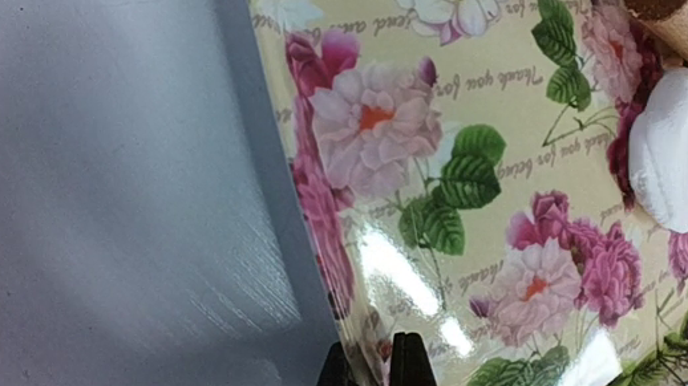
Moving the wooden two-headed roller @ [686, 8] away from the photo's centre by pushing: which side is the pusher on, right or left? left
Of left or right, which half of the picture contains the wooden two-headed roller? right
